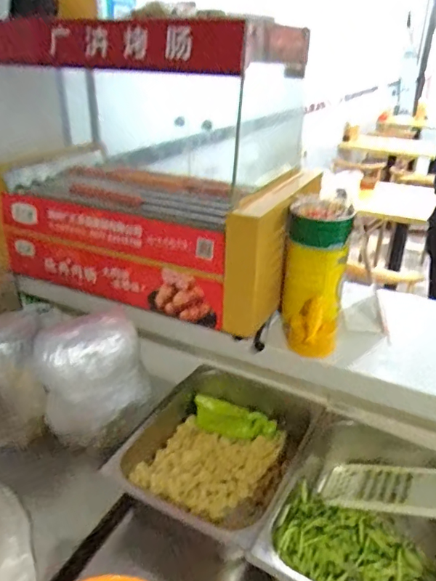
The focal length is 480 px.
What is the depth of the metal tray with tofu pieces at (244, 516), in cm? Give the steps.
Edges: (249, 378), (173, 518)
Real span ≈ 27.5 cm
Span in the image = √((249 - 173)² + (518 - 378)²) = 159 px
Depth = focal length × real span / span in the image = 480 × 27.5 / 159 = 83.0 cm
